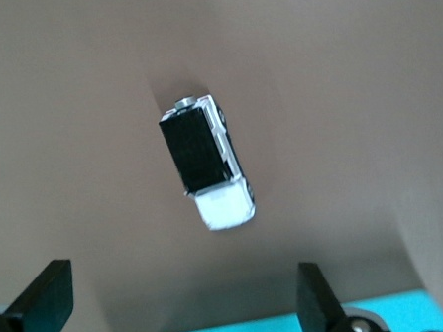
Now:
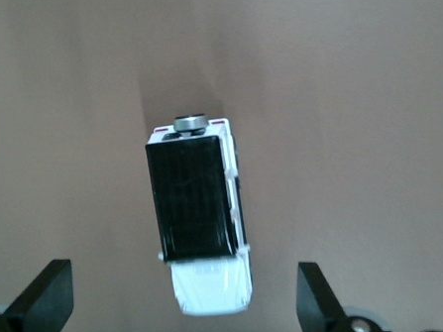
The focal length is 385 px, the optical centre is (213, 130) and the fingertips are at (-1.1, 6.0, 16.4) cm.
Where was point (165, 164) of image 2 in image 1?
[172, 132]
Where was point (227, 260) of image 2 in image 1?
[228, 185]
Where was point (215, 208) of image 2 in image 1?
[210, 152]
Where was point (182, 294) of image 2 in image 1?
[207, 217]
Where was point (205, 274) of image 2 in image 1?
[217, 198]
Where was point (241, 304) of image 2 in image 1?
[247, 216]
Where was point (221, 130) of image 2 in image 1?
[206, 103]
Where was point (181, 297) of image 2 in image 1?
[207, 219]
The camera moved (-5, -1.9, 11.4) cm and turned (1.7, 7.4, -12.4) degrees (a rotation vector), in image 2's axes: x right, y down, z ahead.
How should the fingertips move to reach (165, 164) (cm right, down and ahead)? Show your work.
Match in image 1: (172, 132)
Lens distortion: small
With the camera's turn undone = (172, 132) rotated by (-1.7, -7.4, 12.4) degrees = (120, 129)
Shift in x = 120 - 165 = -45 px
Pixels from centre = 120 - 213 = -93 px
Depth = (focal length · move right - pixels from centre · move ahead) / shift = (385 · (-5) - (-93) · 11.4) / (-45) = (-1925 - (-1060.2)) / (-45) = -864.8 / (-45) = 19.2 cm
Right of the camera = (x - centre x) · depth / focal length = (165 - 213) · 19.2 / 385 = -2.4 cm
Down from the camera = (y - centre y) · depth / focal length = (164 - 130) · 19.2 / 385 = 1.7 cm
Offset = (right, down, depth) - fingertips = (-2.4, 1.7, 19.2) - (-1.1, 6.0, 16.4) = (-1.3, -4.3, 2.8) cm
Between the fingers? no
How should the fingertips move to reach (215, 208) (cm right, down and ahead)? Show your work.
Match in image 1: (210, 152)
Lens distortion: small
With the camera's turn undone = (210, 152) rotated by (-1.7, -7.4, 12.4) degrees = (154, 157)
Shift in x = 154 - 215 = -61 px
Pixels from centre = 154 - 213 = -59 px
Depth = (focal length · move right - pixels from centre · move ahead) / shift = (385 · (-5) - (-59) · 11.4) / (-61) = (-1925 - (-672.6)) / (-61) = -1252.4 / (-61) = 20.5 cm
Right of the camera = (x - centre x) · depth / focal length = (215 - 213) · 20.5 / 385 = 0.1 cm
Down from the camera = (y - centre y) · depth / focal length = (208 - 130) · 20.5 / 385 = 4.2 cm
Offset = (right, down, depth) - fingertips = (0.1, 4.2, 20.5) - (-1.1, 6.0, 16.4) = (1.2, -1.8, 4.1) cm
Between the fingers? no
